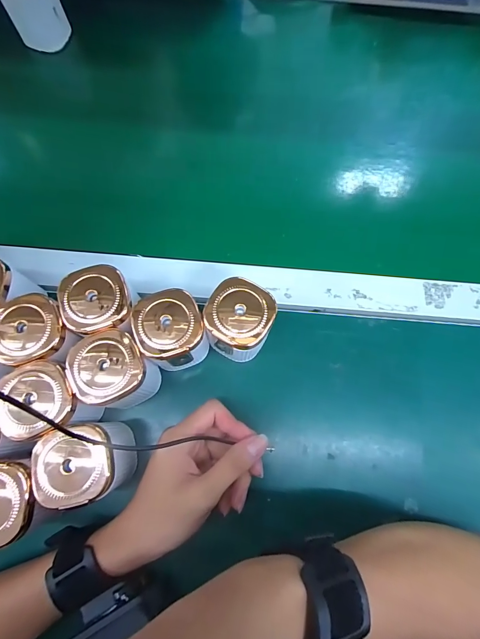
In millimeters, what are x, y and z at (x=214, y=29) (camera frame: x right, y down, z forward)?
(-41, -472, 564)

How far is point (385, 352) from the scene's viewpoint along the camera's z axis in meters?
0.347

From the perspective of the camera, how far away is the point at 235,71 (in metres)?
0.614

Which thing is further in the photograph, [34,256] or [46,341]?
[34,256]

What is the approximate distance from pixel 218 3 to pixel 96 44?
0.654ft

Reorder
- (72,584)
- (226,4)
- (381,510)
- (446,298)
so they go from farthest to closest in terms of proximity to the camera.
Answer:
(226,4), (446,298), (381,510), (72,584)

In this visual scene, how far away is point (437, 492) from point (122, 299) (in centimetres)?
31.9

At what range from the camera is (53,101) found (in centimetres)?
61.6

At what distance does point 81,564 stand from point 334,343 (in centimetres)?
27.2

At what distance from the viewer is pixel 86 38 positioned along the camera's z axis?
0.531m

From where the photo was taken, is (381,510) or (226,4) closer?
(381,510)

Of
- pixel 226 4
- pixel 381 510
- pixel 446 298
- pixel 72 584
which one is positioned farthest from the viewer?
pixel 226 4

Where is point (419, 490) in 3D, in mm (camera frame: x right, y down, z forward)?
(160, 153, 309)

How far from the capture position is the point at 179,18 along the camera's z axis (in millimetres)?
548

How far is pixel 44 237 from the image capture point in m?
0.925

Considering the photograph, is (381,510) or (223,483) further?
(381,510)

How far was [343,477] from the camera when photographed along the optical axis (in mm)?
314

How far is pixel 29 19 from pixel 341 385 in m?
0.546

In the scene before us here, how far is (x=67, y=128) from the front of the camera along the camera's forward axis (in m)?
0.696

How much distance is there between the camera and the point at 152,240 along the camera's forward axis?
1.023m

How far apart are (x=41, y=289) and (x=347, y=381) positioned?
317 mm

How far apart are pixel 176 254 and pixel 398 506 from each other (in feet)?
2.850

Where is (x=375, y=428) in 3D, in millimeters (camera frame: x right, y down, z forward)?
(127, 103, 327)
